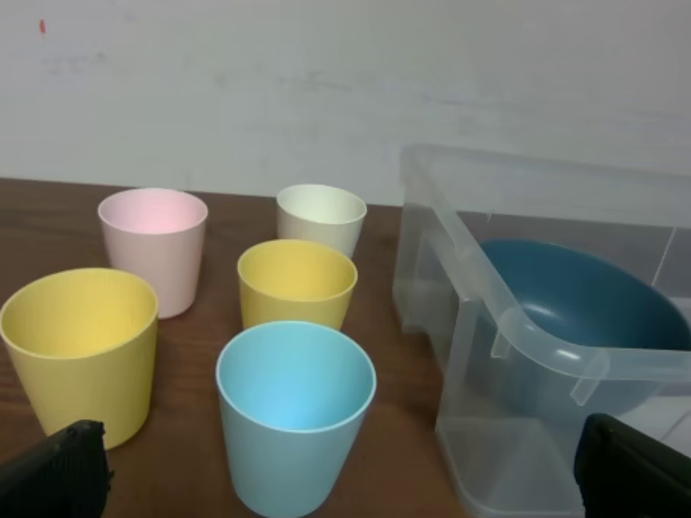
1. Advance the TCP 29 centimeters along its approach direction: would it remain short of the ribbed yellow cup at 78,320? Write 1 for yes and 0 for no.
0
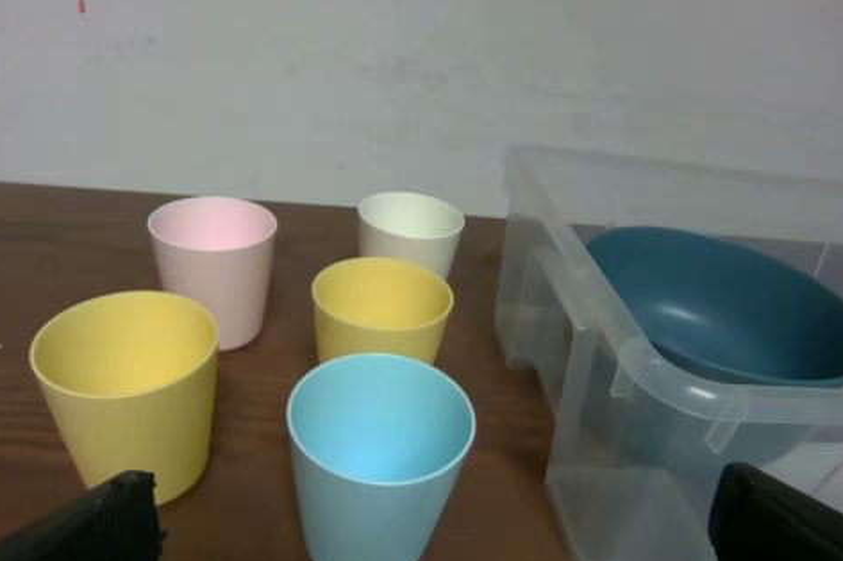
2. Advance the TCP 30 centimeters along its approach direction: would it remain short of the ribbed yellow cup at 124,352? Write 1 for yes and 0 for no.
0
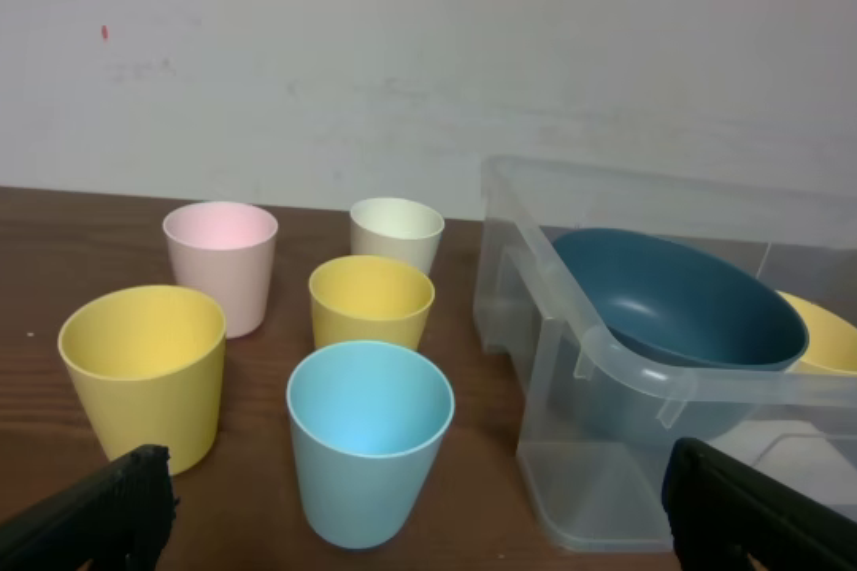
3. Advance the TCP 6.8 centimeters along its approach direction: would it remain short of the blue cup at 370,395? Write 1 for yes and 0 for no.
1
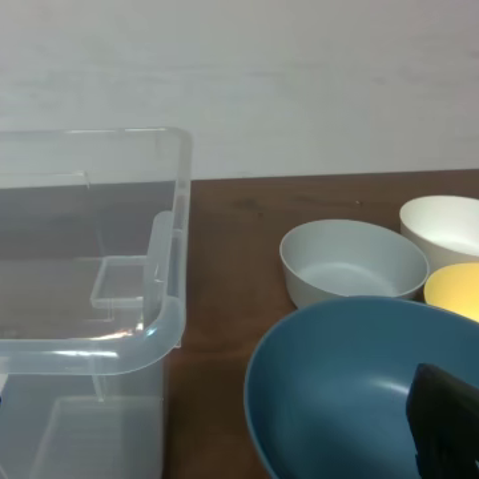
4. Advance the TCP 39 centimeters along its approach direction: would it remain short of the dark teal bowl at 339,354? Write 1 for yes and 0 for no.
0
